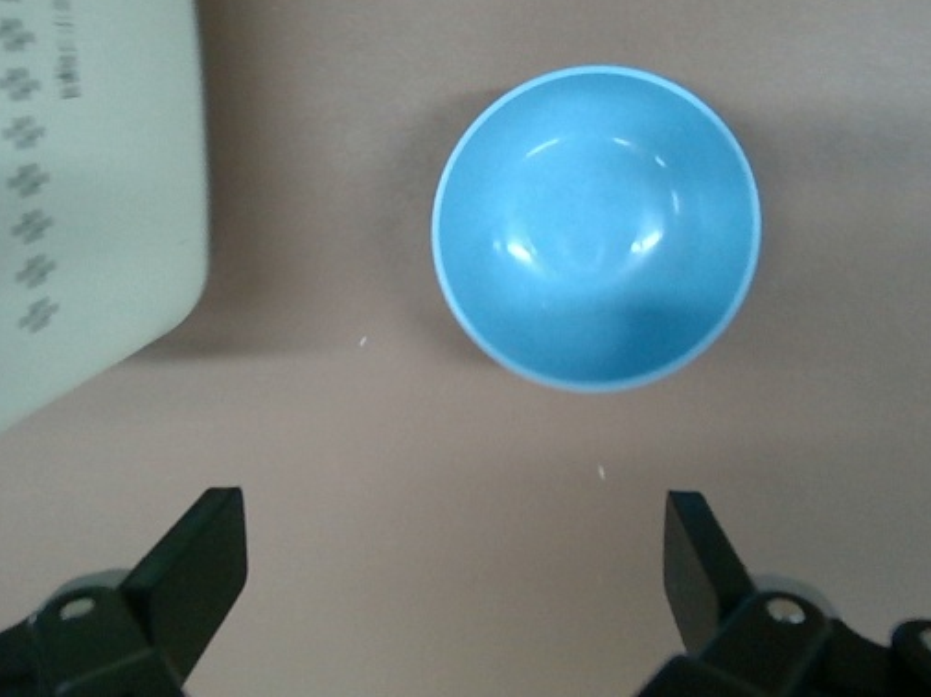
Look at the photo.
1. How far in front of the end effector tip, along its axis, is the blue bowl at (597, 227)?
Around 17.0 cm to go.
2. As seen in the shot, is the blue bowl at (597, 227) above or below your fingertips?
In the shot, the blue bowl at (597, 227) is above the fingertips.
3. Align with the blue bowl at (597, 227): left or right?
Right, judging by the image.
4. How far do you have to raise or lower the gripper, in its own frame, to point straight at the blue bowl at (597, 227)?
The gripper should go 6.4 cm up.
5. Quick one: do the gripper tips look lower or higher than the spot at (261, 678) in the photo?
In the photo, the gripper tips appear higher than the spot at (261, 678).
